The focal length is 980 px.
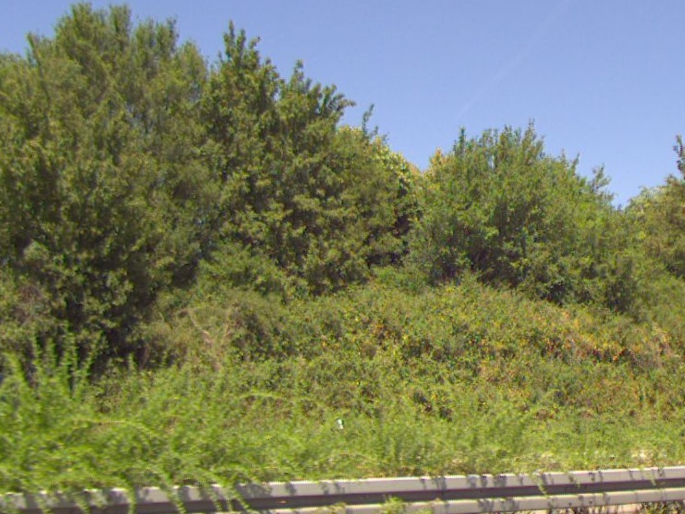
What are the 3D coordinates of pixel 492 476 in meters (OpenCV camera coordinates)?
(1.21, 1.69, 7.73)

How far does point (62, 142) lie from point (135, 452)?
24602 millimetres

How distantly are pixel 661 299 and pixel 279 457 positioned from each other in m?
35.0

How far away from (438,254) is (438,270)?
0.63 m

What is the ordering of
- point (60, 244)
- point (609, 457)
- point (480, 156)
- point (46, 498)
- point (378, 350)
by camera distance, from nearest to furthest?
1. point (46, 498)
2. point (609, 457)
3. point (60, 244)
4. point (378, 350)
5. point (480, 156)

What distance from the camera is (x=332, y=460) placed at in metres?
7.45

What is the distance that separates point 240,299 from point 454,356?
7.94m

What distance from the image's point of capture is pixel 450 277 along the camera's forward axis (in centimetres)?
3911

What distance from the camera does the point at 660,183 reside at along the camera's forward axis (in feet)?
178

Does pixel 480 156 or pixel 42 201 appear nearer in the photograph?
pixel 42 201

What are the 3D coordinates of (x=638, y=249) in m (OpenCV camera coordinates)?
(12.34, -0.34, 40.22)

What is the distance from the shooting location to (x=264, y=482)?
22.8 ft

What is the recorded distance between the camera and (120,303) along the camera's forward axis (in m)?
29.8

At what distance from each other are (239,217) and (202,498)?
27702 mm

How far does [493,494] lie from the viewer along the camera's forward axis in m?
7.76

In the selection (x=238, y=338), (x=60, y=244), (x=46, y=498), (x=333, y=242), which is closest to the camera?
(x=46, y=498)

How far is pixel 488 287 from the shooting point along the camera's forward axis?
38898 mm

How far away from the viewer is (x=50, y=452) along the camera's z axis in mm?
6320

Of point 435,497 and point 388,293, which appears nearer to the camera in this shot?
point 435,497

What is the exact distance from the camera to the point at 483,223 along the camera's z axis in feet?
128

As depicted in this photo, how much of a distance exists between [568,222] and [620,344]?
19.5 feet

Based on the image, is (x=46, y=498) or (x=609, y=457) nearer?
(x=46, y=498)

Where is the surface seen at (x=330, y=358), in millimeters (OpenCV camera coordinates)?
(-336, 3217, 32486)
